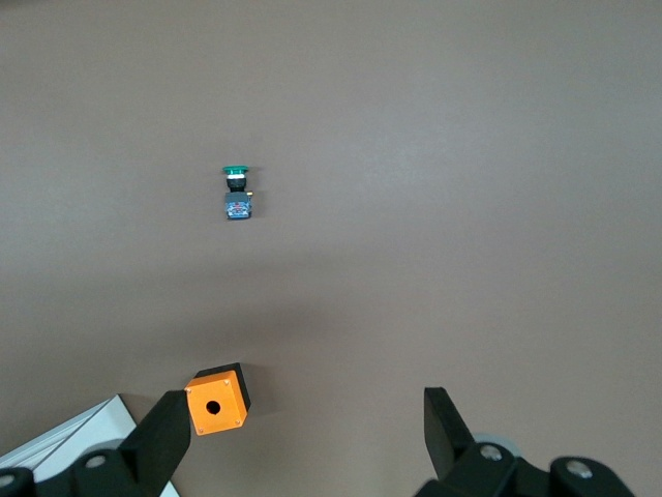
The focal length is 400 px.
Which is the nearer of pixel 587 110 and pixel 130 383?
pixel 587 110

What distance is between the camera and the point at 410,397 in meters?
0.661

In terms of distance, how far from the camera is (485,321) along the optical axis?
0.644 m

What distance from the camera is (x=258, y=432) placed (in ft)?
2.204

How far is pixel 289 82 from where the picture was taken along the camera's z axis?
0.603 m

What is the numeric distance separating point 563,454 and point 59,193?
3.051 feet

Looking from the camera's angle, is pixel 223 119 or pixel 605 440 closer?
pixel 223 119

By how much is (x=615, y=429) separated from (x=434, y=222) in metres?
0.466

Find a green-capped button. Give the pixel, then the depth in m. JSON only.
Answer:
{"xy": [238, 193], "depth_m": 0.599}

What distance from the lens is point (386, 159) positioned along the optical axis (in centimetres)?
61.6

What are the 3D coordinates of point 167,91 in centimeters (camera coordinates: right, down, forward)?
(-25.4, -24.2, 60.7)

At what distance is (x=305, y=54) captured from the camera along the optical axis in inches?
23.54

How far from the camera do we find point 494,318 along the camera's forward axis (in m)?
0.643

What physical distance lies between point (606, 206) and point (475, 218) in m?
0.206

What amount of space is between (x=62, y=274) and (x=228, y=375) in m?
0.317

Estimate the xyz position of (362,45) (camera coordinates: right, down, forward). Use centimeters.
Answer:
(4.3, -30.6, 59.5)

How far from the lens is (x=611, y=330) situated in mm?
643
